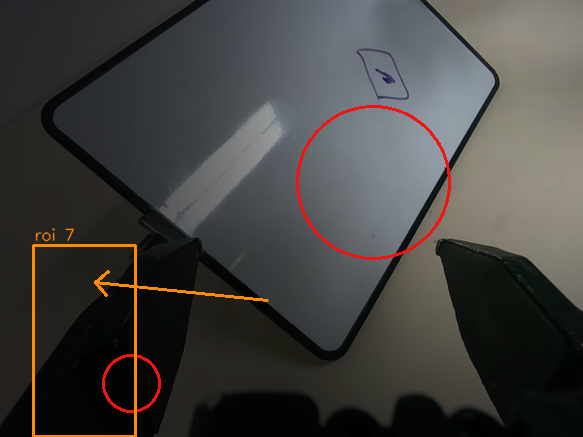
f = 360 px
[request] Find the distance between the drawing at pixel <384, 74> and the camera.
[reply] 0.256 m
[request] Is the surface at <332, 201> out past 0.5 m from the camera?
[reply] no
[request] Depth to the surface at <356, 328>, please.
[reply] 0.201 m
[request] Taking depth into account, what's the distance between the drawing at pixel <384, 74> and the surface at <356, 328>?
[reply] 0.177 m
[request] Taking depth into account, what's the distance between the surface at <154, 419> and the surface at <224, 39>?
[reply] 0.207 m
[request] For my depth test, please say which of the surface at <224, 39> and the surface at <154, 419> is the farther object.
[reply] the surface at <224, 39>
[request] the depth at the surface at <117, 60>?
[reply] 0.186 m
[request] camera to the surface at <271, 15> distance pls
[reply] 0.231 m
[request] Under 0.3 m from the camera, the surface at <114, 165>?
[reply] yes
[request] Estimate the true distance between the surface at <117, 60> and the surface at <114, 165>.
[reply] 0.059 m
